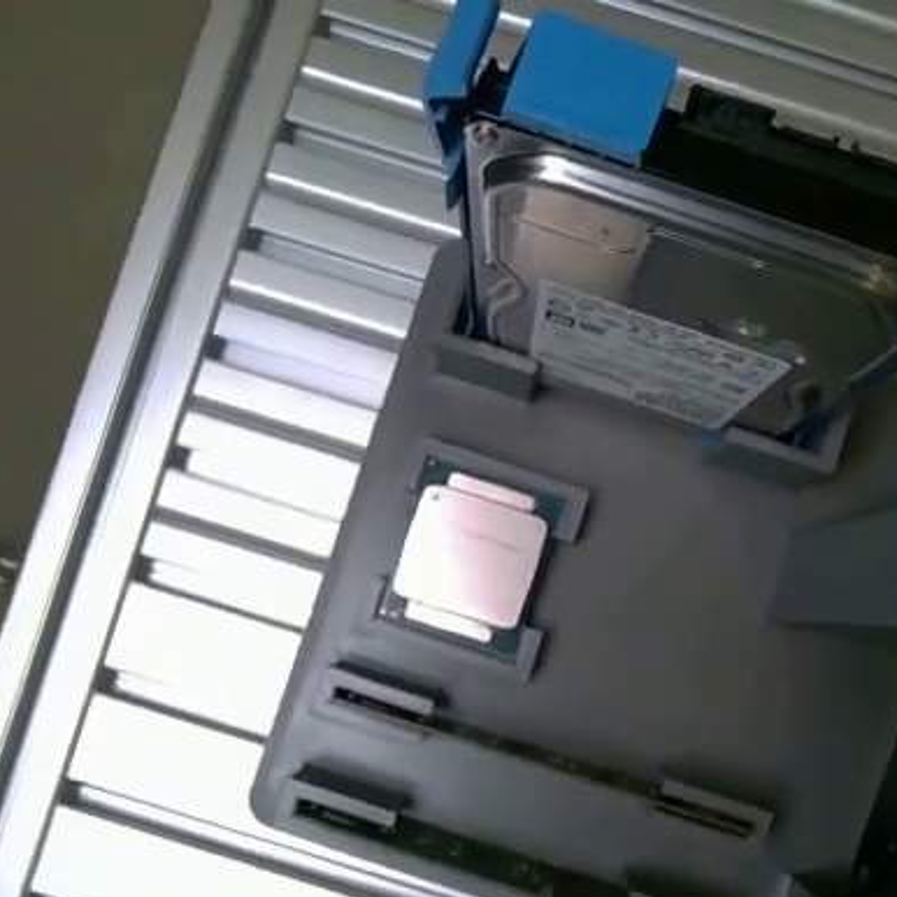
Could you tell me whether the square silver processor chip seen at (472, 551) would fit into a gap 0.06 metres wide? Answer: Yep.
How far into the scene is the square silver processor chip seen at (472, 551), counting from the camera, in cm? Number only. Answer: 29.1
